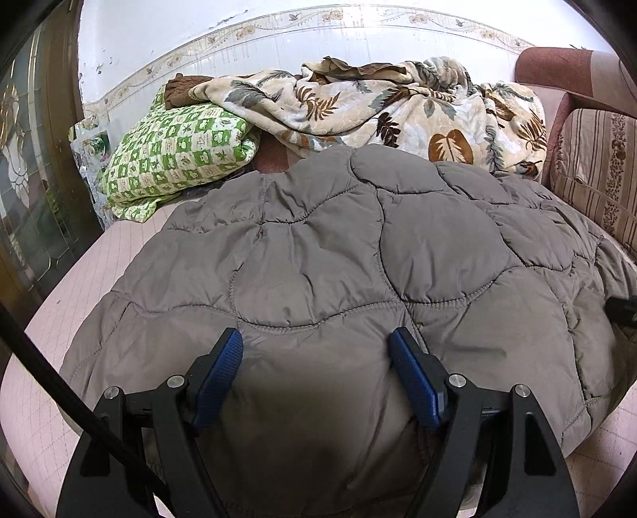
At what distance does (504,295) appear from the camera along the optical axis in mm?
91

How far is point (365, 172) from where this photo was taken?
0.648 feet

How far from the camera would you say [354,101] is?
478 millimetres

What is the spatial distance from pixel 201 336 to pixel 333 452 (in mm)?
85

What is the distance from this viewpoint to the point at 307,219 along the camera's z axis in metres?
0.172

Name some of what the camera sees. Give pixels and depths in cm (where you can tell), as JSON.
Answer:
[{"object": "pink quilted bed cover", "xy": [59, 311]}, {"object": "grey quilted padded jacket", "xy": [338, 271], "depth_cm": 12.6}, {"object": "leaf-print blanket", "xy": [378, 104], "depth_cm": 44.8}, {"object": "green checked quilt", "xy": [174, 155], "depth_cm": 43.9}]

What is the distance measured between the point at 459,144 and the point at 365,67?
326 millimetres

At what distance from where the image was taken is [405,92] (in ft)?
1.467

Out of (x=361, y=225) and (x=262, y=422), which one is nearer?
(x=262, y=422)

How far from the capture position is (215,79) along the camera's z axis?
43.3cm

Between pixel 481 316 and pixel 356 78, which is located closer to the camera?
pixel 481 316

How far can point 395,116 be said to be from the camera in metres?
0.453

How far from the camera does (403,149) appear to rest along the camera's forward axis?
0.471m

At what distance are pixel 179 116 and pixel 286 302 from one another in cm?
59.0

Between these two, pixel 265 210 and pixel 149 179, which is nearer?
pixel 265 210

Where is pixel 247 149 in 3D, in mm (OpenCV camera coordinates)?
(-151, -252, 474)

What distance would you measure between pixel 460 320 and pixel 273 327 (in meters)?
0.086

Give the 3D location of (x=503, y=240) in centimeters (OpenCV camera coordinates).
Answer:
(11.5, -1.6, 12.0)
